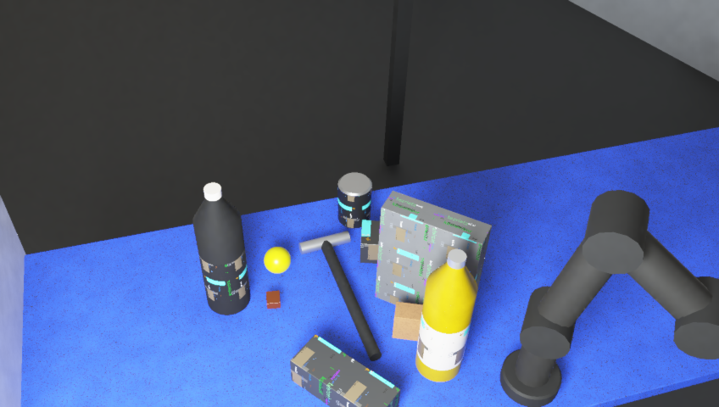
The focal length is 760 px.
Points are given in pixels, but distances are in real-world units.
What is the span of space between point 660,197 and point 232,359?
3.496 feet

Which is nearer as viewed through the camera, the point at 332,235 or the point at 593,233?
the point at 593,233

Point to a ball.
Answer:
(277, 259)

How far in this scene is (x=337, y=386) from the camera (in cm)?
133.4

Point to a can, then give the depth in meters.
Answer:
(353, 199), 1.626 meters

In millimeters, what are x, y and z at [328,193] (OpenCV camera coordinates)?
(-120, -38, 2941)

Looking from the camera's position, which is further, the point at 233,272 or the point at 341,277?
the point at 341,277

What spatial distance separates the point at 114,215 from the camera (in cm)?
282.6

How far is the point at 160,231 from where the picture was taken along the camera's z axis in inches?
65.88

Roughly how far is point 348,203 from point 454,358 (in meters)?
0.43

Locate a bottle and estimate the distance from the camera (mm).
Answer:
(446, 319), 1285 mm

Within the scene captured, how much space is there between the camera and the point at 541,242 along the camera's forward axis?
1.68 meters

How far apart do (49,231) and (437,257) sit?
1.87 metres

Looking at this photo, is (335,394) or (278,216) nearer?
(335,394)

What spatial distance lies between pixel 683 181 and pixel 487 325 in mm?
687

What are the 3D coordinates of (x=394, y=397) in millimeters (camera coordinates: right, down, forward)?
(62, 339, 1323)

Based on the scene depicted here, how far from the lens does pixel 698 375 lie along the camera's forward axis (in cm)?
145.0

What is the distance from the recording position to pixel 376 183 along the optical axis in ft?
9.81

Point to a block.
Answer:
(273,299)

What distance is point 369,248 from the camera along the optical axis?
1.59m

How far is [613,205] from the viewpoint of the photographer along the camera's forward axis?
1.09 m
